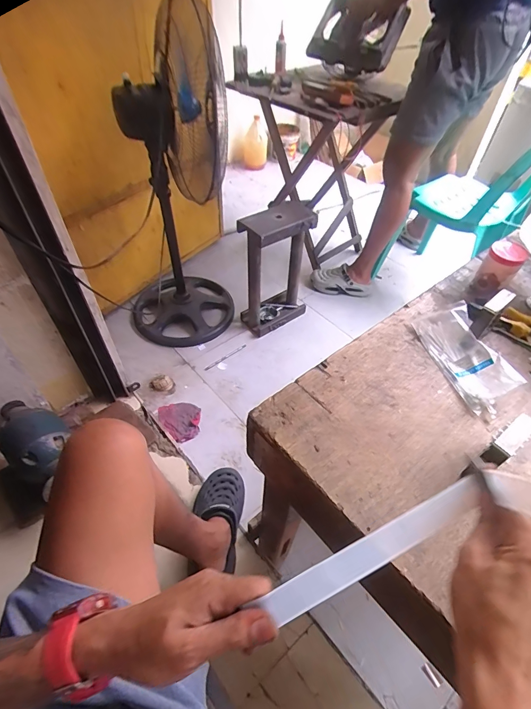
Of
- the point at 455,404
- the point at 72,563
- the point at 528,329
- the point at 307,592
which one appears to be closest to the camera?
the point at 307,592

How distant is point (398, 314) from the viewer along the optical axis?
25.41 inches

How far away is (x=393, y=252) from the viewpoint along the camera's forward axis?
6.702ft

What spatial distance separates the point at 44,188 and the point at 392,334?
80.1cm

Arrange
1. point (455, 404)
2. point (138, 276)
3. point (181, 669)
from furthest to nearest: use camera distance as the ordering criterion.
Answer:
point (138, 276) → point (455, 404) → point (181, 669)

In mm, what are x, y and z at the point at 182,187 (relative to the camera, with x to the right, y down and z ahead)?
(-263, -524, 1196)

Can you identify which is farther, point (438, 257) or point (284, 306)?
point (438, 257)

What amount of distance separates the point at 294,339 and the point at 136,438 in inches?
42.37

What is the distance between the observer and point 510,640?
0.225 m

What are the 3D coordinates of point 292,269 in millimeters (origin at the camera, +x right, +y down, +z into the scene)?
(108, -338, 1493)

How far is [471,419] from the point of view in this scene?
1.643 feet

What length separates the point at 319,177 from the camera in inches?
73.05

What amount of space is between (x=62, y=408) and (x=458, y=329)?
1038 mm

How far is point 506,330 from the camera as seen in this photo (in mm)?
615

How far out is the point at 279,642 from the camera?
70.3 centimetres

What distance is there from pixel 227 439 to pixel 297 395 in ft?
2.428

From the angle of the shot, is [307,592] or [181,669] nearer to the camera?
[181,669]

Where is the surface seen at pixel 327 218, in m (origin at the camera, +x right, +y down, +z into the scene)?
(0.365, -0.785, 2.187)

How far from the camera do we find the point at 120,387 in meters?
1.115

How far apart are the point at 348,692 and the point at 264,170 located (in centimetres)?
257.7

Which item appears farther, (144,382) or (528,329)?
(144,382)

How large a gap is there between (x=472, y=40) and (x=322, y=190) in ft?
2.908

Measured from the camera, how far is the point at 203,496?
864 millimetres
